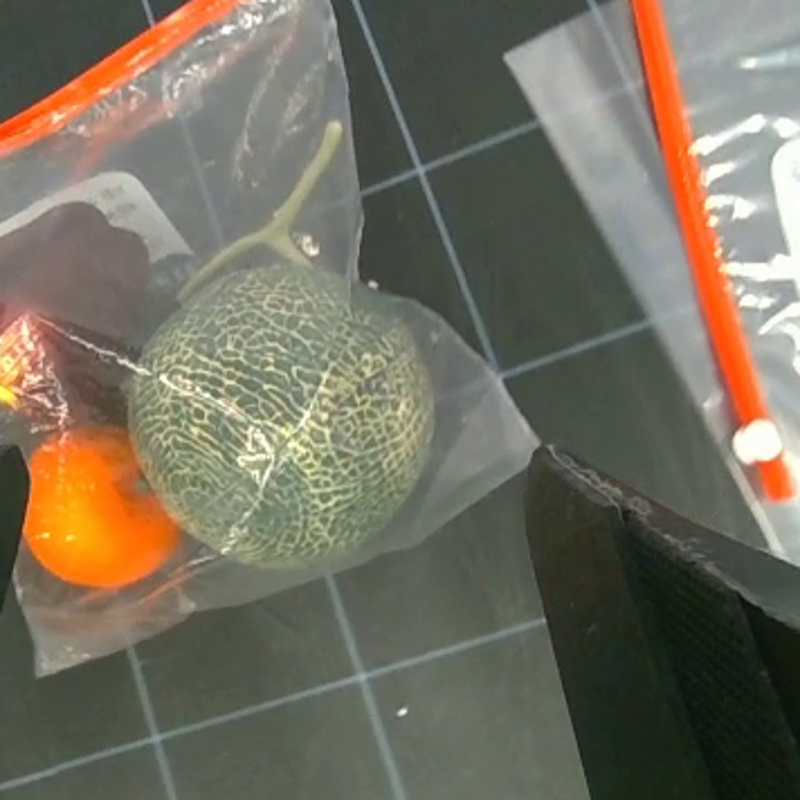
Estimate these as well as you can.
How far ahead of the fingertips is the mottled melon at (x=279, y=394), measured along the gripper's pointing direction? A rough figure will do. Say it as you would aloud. ten centimetres
